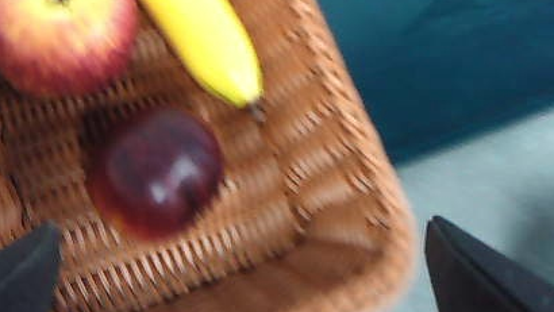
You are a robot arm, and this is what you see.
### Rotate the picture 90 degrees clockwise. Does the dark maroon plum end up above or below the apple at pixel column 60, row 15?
below

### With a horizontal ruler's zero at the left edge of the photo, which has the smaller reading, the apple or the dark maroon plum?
the apple

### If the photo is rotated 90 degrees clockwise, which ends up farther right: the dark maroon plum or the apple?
the apple

